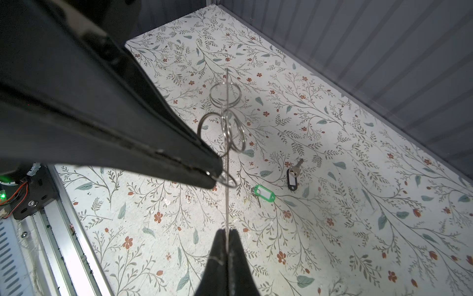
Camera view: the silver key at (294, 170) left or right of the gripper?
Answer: For the silver key at (294, 170), it's right.
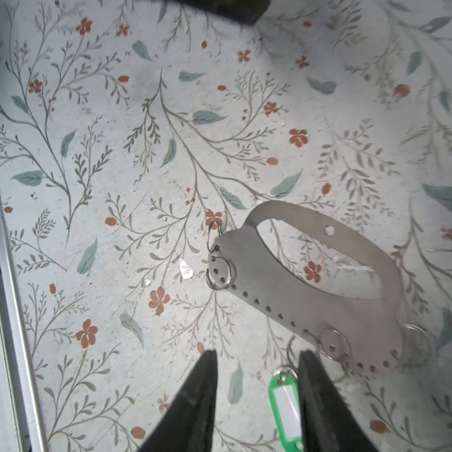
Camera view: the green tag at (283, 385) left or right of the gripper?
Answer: For the green tag at (283, 385), it's right.
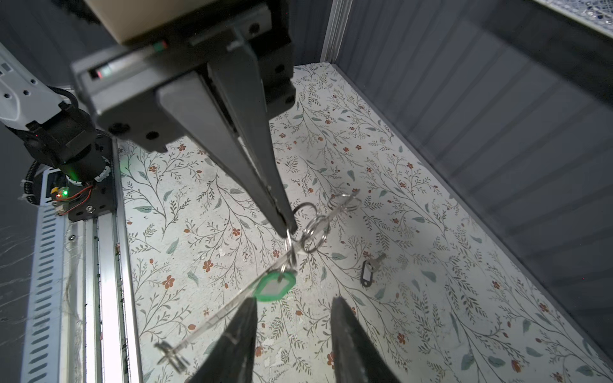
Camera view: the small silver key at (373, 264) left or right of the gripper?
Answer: For the small silver key at (373, 264), it's right.
